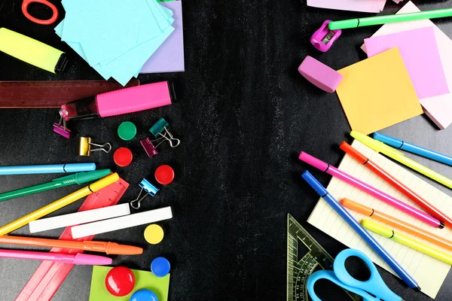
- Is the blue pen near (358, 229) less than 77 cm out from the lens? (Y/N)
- Y
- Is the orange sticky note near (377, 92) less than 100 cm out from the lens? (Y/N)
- Y
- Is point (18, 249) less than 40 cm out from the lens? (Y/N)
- N
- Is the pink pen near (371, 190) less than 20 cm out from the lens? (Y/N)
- N
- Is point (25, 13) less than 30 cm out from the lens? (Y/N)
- N
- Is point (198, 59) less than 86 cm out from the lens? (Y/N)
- Y
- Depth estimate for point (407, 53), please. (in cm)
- Point (407, 53) sits about 58.9 cm away.
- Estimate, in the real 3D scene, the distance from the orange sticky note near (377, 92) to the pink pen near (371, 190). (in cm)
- Just about 10.6 cm.
